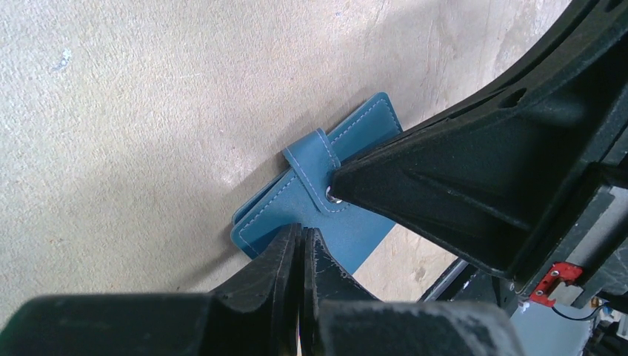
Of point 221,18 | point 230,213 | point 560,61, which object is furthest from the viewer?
point 230,213

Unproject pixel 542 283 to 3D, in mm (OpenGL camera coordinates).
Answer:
(78, -36, -109)

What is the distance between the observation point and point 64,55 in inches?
3.97

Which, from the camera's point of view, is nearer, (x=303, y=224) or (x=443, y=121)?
(x=443, y=121)

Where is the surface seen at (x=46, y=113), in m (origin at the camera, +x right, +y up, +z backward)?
(-0.088, 0.022, -0.101)

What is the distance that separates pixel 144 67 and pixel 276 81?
55 mm

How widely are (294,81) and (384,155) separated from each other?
57mm

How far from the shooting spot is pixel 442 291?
0.939 ft

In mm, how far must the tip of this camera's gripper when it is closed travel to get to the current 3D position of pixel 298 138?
47

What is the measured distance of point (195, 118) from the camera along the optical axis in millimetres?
129

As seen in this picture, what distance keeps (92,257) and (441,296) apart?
269mm

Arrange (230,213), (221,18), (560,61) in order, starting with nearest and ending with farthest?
(560,61) → (221,18) → (230,213)

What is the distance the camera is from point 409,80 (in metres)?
0.202

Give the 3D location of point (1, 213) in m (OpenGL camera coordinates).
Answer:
(-0.101, -0.010, -0.100)

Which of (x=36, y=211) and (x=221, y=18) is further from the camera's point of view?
(x=221, y=18)

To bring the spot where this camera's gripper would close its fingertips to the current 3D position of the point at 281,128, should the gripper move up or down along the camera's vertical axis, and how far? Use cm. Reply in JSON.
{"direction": "up", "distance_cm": 4.9}

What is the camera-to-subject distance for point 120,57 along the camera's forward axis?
0.360 ft

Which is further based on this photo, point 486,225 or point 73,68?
point 486,225

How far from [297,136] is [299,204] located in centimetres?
3.6

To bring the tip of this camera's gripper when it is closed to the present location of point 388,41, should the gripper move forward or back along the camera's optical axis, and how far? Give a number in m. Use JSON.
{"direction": "forward", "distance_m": 0.036}

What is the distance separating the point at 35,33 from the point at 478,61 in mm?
263

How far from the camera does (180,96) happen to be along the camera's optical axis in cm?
12.4

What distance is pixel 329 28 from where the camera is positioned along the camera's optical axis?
158 millimetres

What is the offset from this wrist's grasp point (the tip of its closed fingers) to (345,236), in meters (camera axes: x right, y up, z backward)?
(0.022, -0.005, -0.021)

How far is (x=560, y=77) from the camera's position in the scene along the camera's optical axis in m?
0.091

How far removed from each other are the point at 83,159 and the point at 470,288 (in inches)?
13.14

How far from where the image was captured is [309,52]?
15.5cm
